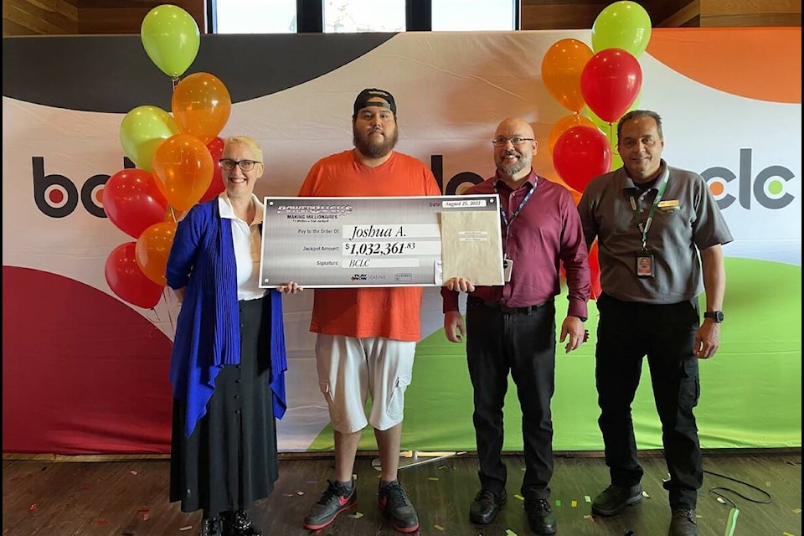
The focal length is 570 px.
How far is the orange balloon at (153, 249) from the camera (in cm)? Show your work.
Edges: (171, 221), (159, 285)
True span ≈ 26.0 cm
Span in the image = √((171 - 159)² + (285 - 221)²) = 65 px
Distance = focal length · true span / span in the image = 570 · 26.0 / 65 = 228.0 cm
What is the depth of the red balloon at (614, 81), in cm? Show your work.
Edges: (611, 48), (611, 123)
True span ≈ 31.3 cm
Span in the image = 123 - 48 = 75 px
Distance = focal length · true span / span in the image = 570 · 31.3 / 75 = 237.9 cm
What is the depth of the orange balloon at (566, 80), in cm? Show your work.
Edges: (569, 38), (570, 111)
True span ≈ 32.5 cm
Span in the image = √((570 - 569)² + (111 - 38)²) = 73 px
Distance = focal length · true span / span in the image = 570 · 32.5 / 73 = 253.8 cm
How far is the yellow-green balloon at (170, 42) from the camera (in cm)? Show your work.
Edges: (172, 4), (172, 79)
True span ≈ 31.6 cm
Span in the image = 79 - 4 = 75 px
Distance = focal length · true span / span in the image = 570 · 31.6 / 75 = 240.2 cm
